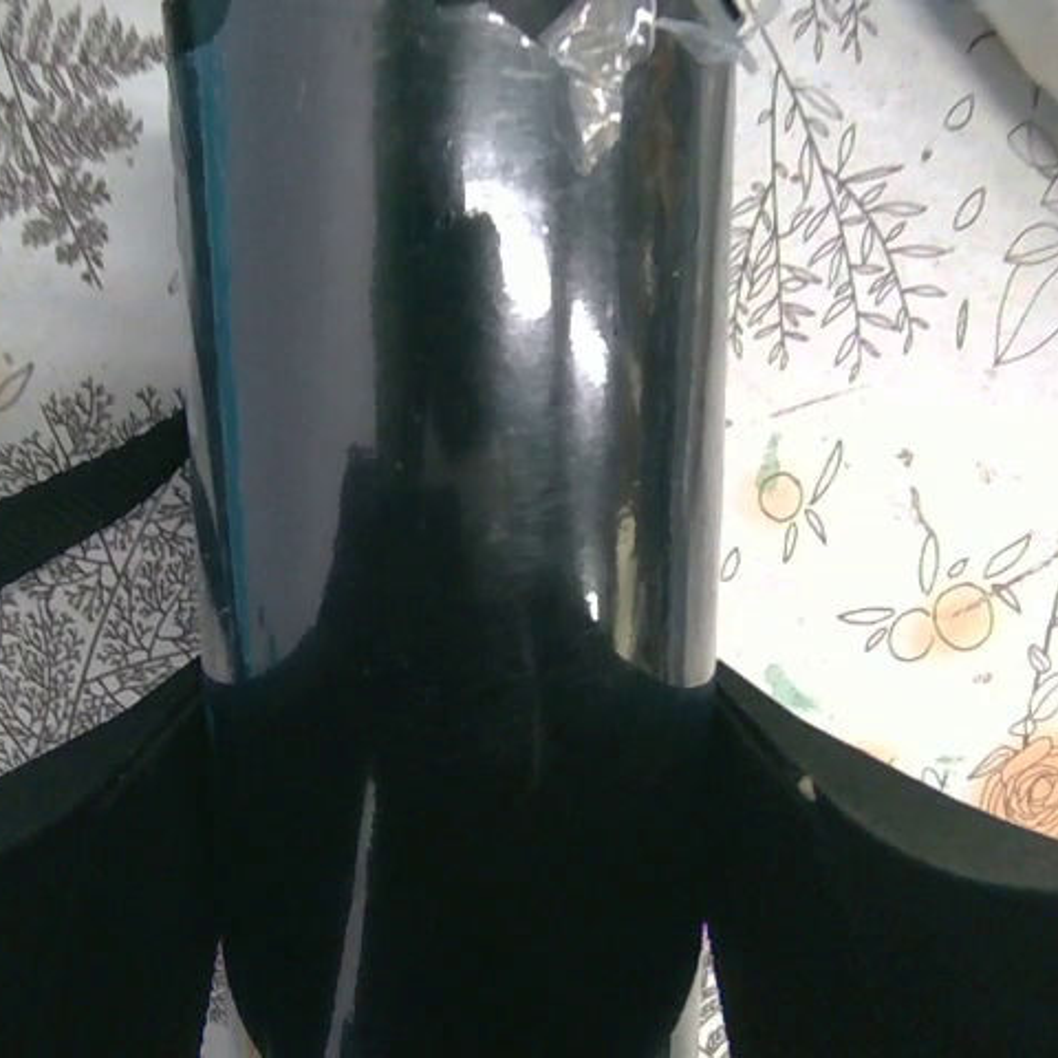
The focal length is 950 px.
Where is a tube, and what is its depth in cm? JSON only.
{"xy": [455, 159], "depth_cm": 8.5}
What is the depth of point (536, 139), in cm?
8.6
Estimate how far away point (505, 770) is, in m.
0.10
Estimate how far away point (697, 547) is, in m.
0.11
